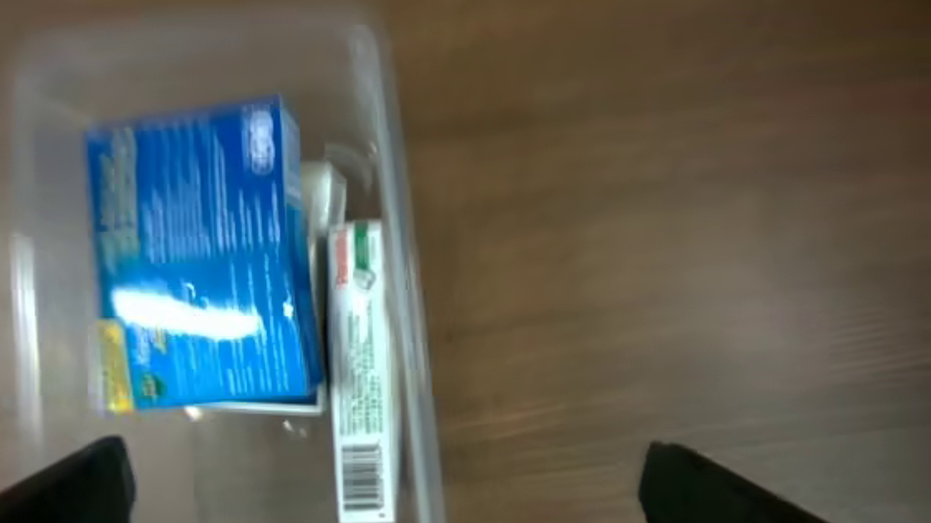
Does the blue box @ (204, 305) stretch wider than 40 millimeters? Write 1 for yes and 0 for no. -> 1
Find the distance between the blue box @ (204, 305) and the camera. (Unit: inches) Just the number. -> 7.9
